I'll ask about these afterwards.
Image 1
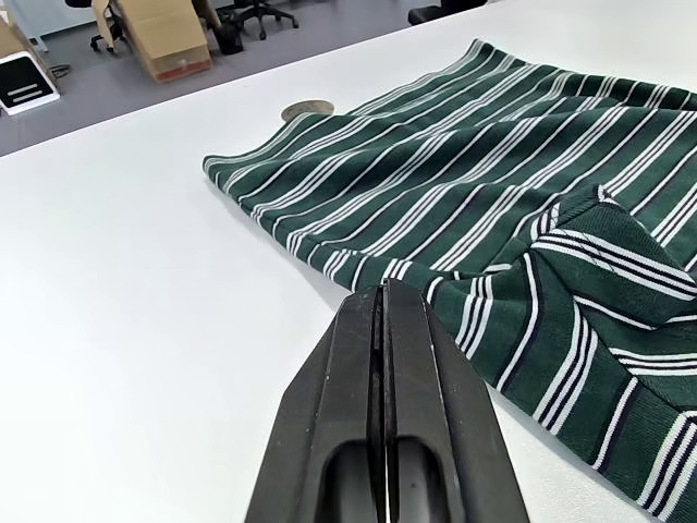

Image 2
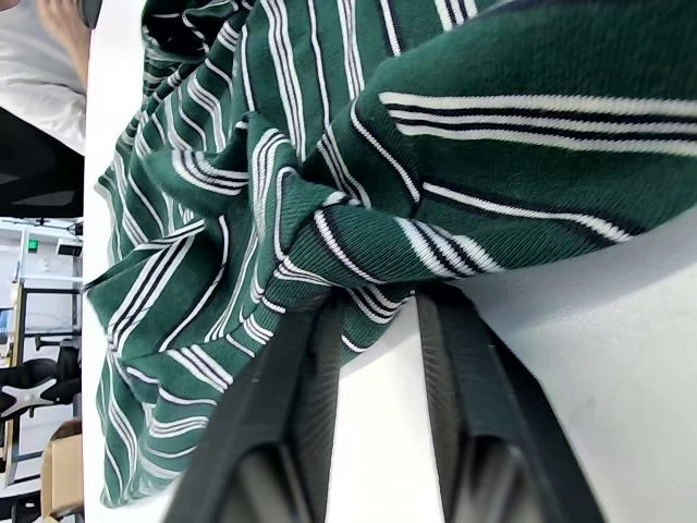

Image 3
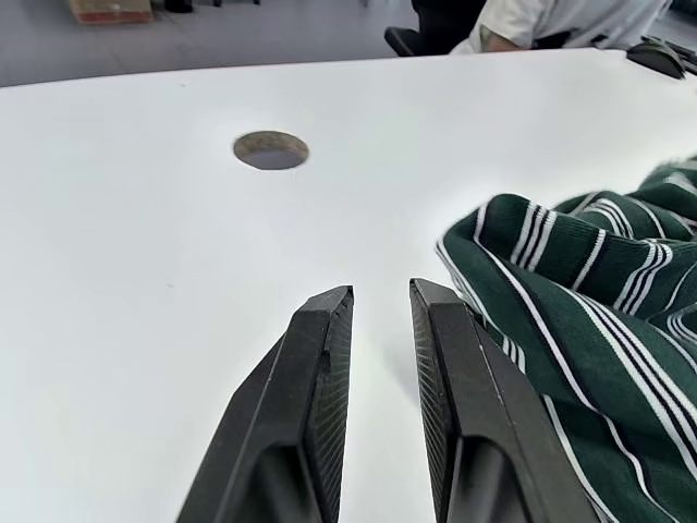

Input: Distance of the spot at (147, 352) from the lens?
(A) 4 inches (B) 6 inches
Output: (B)
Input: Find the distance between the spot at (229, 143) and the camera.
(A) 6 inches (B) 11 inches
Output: (B)
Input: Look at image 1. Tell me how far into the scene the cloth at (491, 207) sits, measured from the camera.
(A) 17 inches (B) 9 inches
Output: (B)
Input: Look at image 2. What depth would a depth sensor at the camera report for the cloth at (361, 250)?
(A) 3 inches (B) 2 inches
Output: (A)
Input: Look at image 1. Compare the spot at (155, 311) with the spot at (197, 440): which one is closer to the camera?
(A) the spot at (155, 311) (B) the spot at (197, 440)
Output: (B)
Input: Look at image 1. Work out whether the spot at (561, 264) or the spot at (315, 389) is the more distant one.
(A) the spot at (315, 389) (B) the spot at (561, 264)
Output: (B)
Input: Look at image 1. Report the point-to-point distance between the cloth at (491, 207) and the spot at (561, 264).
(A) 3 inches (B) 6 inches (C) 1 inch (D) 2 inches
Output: (A)
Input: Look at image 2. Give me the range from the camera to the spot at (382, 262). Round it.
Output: 3 inches
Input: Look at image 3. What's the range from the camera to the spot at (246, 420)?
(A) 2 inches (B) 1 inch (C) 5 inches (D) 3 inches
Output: (A)
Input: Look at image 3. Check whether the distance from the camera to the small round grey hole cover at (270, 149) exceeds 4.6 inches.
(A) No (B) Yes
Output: (B)
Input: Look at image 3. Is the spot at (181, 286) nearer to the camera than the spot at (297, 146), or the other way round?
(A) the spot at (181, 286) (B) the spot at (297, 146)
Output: (A)
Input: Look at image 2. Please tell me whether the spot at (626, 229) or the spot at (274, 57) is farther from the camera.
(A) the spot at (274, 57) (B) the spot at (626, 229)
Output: (A)
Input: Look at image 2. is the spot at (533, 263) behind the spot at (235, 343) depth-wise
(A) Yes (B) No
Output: (B)
